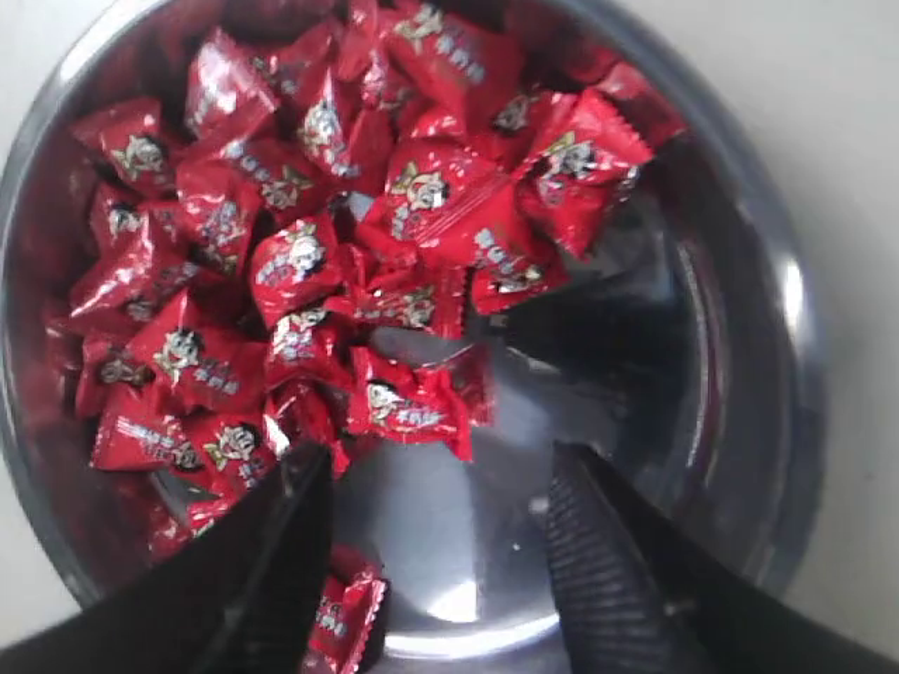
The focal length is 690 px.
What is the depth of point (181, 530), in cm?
24.0
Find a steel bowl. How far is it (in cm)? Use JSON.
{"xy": [676, 361], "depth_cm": 19.1}
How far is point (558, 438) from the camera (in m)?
0.204
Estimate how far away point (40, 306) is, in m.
0.219
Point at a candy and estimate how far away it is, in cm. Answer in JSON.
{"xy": [204, 364], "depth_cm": 19.8}
